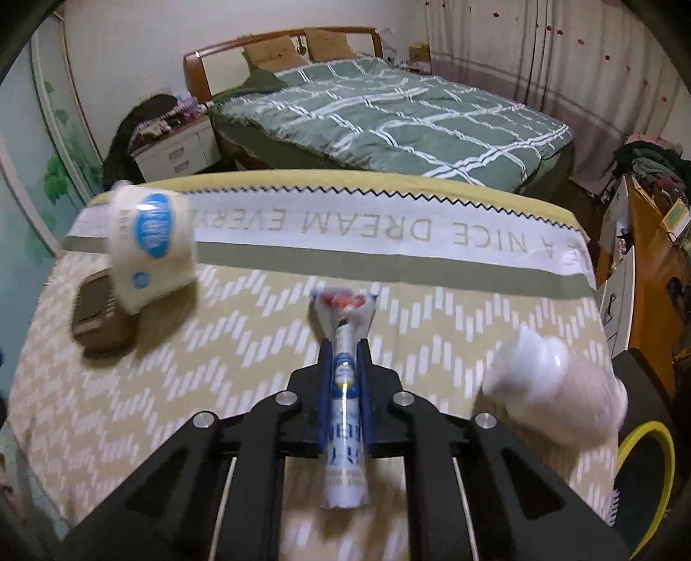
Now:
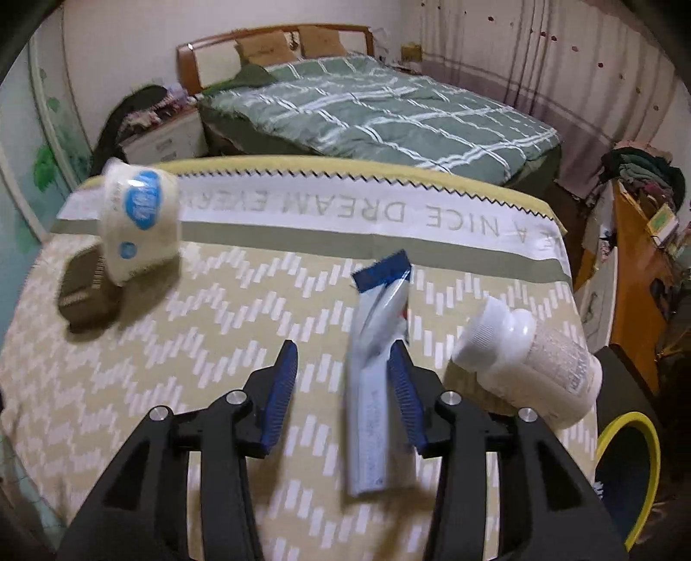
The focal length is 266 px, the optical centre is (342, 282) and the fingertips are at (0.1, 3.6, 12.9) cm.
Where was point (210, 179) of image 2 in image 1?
[225, 196]
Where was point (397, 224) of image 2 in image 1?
[423, 243]
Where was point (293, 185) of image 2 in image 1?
[311, 201]
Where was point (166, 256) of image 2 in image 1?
[182, 281]
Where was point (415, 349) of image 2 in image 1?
[444, 379]
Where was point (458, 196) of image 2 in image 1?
[484, 211]
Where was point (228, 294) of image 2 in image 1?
[249, 322]
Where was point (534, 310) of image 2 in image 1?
[562, 331]
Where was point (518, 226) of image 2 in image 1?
[545, 240]
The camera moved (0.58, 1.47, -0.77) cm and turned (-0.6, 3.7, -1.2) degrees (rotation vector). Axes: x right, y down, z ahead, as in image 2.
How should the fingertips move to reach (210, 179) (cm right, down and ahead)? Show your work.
Same point in image 1: (225, 196)
Lens distortion: too large to triangulate
Estimated depth ~ 21.5 cm
Right of the camera ~ -12.4 cm
Down from the camera ~ -9.7 cm
From the fingertips = (right, down, depth) - fingertips = (-12.4, -9.7, 21.5) - (0.1, 3.6, 12.9) = (-12.5, -13.3, 8.6) cm
If I closed now, would that point be between the fingertips? no
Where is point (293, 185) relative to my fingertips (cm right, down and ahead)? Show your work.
Same point in image 1: (311, 201)
Lens distortion: too large to triangulate
Estimated depth ~ 20.6 cm
Right of the camera ~ -4.1 cm
Down from the camera ~ -8.0 cm
From the fingertips = (right, down, depth) - fingertips = (-4.1, -8.0, 20.6) - (0.1, 3.6, 12.9) = (-4.2, -11.6, 7.7) cm
If I closed now, would that point be between the fingertips? no
